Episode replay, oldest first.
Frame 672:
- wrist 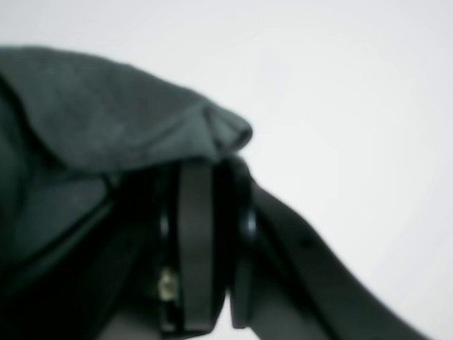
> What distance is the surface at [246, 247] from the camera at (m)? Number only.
0.090
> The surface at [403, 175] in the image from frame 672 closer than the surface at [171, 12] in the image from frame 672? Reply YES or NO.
NO
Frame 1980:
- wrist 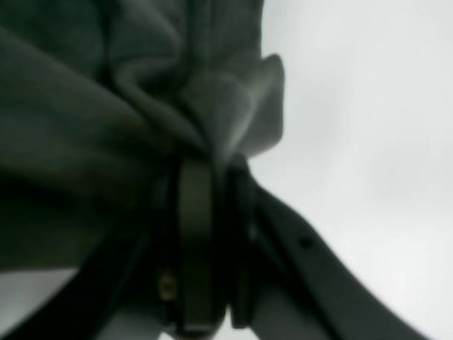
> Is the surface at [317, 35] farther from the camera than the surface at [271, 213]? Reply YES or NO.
YES
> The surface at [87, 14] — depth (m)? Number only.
0.135
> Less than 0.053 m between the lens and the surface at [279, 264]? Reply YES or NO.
NO
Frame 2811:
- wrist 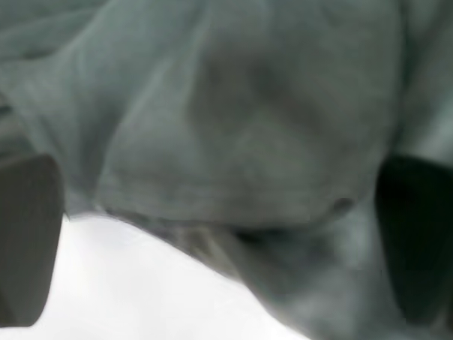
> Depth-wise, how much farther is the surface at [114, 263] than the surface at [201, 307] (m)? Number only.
0.031
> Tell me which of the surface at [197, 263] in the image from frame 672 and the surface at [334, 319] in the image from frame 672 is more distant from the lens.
surface at [197, 263] in the image from frame 672
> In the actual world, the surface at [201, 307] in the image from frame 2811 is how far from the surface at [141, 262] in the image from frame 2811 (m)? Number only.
0.042
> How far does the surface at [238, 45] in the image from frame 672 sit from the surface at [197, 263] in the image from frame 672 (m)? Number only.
0.468
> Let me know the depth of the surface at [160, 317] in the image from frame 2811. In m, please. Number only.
0.203
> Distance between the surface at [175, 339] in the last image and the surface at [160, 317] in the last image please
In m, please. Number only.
0.013
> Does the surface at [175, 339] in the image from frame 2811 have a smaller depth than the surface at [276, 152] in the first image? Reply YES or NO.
YES
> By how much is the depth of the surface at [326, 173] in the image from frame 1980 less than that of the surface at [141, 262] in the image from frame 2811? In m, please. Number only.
0.035
